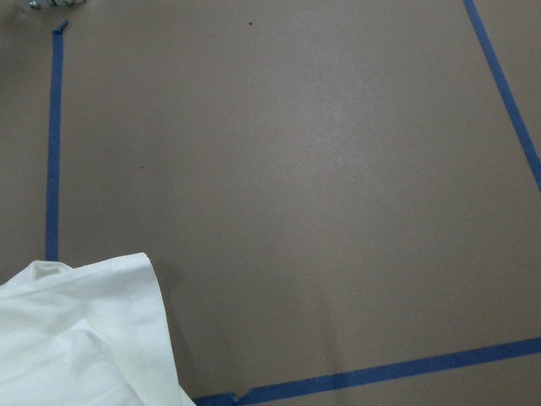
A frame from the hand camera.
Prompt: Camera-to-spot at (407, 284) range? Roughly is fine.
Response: 29 cm

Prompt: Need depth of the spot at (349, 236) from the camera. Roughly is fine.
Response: 31 cm

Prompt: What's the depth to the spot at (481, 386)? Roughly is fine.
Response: 27 cm

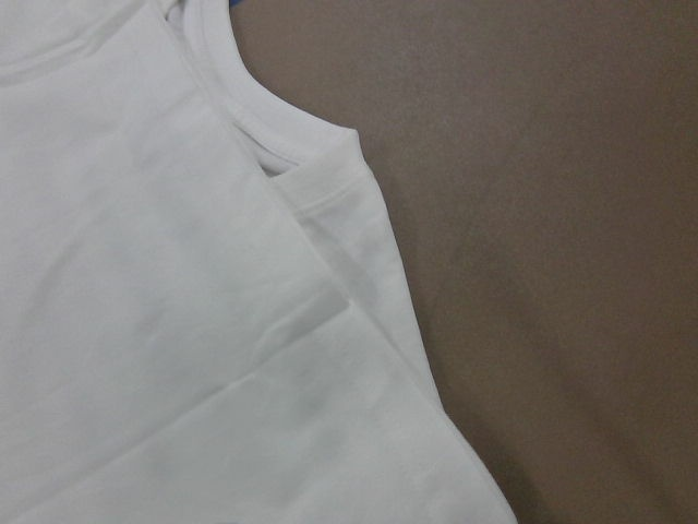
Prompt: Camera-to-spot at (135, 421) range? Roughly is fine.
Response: 22 cm

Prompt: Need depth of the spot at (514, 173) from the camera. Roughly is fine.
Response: 22 cm

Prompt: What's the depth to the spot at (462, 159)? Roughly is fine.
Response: 23 cm

